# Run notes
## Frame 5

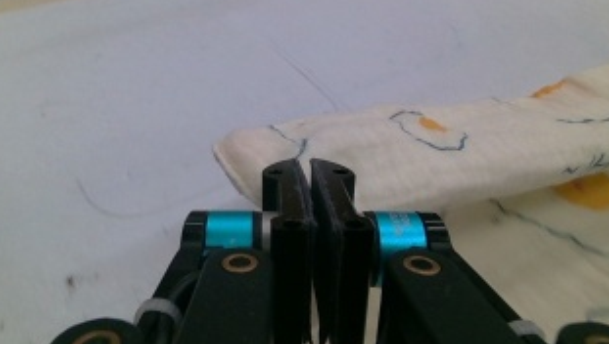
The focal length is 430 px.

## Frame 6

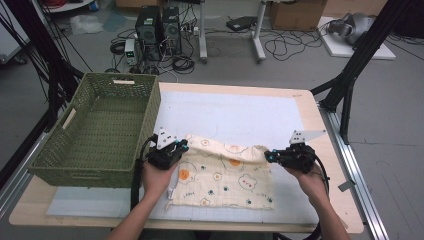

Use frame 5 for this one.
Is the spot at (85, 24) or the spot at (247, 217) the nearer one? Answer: The spot at (247, 217).
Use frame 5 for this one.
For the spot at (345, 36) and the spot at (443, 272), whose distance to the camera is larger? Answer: The spot at (345, 36).
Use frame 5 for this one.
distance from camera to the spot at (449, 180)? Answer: 161 mm.
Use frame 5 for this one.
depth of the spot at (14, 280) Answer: 156 mm.
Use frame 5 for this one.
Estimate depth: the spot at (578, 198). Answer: 221 mm.
